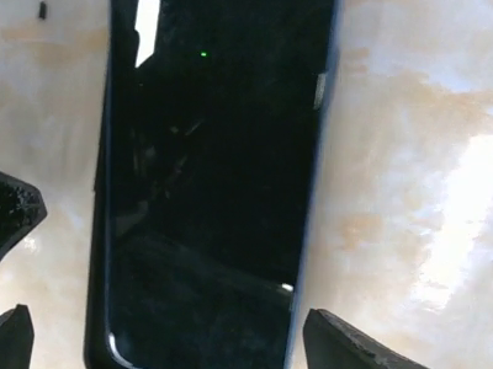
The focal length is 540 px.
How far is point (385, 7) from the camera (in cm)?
16.8
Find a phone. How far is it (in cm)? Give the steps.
Location: (220, 68)
Endpoints: (97, 171), (314, 188)
Span in the image = sqrt((314 - 97)**2 + (188 - 171)**2) = 218 px
Actual span ~ 7.8 cm
Distance from the camera = focal length * actual span / span in the image = 540 * 7.8 / 218 = 19.3 cm
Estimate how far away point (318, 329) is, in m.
0.14
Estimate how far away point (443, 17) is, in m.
0.17
